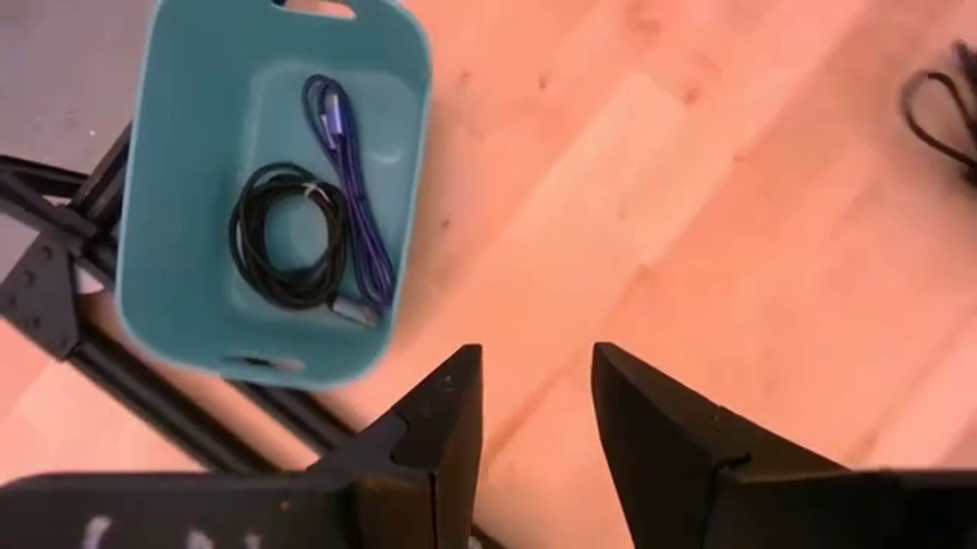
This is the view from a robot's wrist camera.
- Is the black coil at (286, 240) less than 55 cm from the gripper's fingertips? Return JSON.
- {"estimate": true}
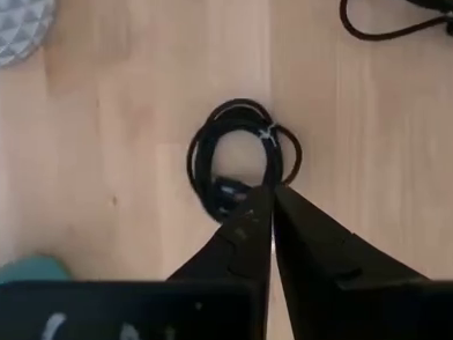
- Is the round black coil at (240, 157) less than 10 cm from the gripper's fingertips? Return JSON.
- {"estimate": false}
